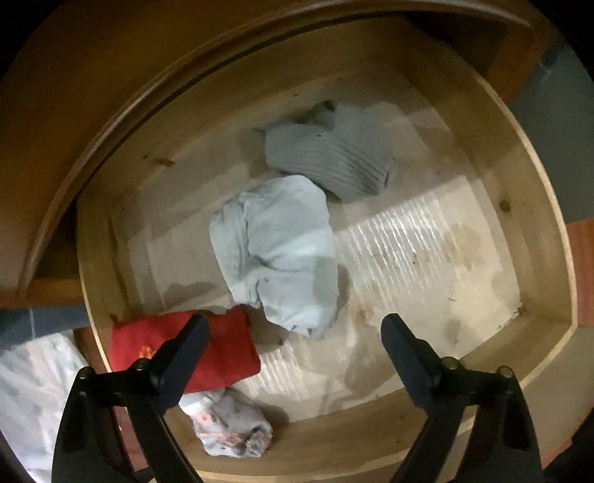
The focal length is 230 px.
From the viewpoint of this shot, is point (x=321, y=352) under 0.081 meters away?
No
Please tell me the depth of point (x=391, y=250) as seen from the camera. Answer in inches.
6.2 inches
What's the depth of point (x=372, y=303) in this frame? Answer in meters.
0.157 meters
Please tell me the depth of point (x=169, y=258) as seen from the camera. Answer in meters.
0.193 meters
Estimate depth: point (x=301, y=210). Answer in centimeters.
13.4 centimeters
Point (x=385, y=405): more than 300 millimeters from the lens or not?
No
